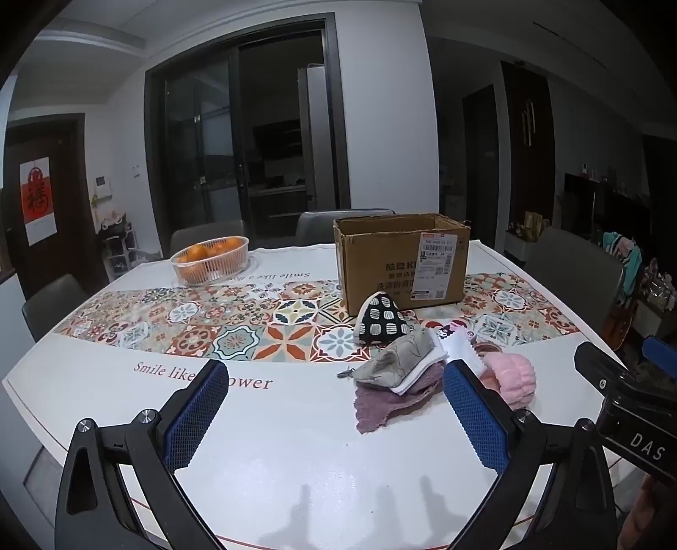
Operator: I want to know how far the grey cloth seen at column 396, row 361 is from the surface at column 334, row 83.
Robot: About 1.66 metres.
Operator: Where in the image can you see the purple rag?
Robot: column 381, row 406
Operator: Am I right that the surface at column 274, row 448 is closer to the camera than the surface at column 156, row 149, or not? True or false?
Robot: True.
